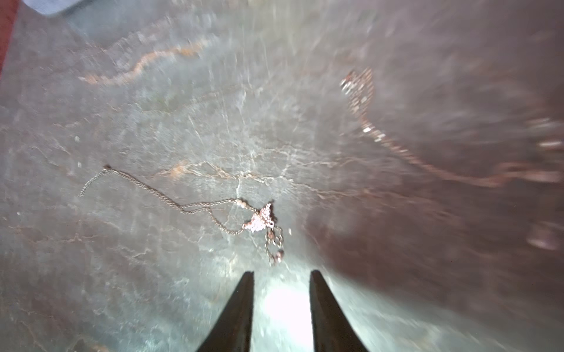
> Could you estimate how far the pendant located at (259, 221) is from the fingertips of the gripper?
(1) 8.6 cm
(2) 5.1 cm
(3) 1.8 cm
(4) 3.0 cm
(2) 5.1 cm
